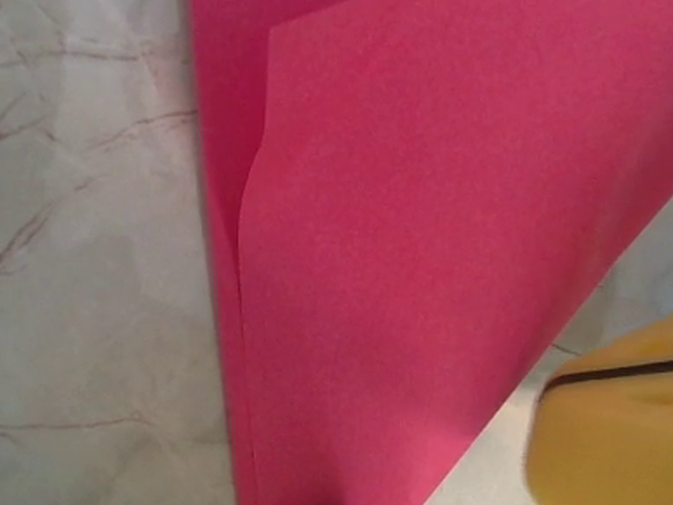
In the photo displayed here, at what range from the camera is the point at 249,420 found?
8.2 cm

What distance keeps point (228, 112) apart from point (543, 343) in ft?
0.206

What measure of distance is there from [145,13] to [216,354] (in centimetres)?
3.7

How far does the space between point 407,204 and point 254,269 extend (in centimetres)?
2.2

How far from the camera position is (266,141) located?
0.248 feet

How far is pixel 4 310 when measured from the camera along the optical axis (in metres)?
0.065

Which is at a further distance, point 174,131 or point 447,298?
point 447,298

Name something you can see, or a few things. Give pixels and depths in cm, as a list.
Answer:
- paper (472, 187): 9.1 cm

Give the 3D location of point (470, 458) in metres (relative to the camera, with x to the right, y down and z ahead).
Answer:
(0.021, 0.032, 0.105)

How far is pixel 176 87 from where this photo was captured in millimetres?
69

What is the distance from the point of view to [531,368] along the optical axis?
10.7 centimetres

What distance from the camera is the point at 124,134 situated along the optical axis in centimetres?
6.8

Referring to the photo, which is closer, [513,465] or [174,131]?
[174,131]

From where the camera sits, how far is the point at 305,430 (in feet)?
0.282

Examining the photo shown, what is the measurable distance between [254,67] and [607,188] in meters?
0.061

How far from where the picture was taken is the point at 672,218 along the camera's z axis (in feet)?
0.387

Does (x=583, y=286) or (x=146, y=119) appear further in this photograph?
(x=583, y=286)

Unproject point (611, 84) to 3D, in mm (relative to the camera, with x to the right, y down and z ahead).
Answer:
(40, -24, 100)
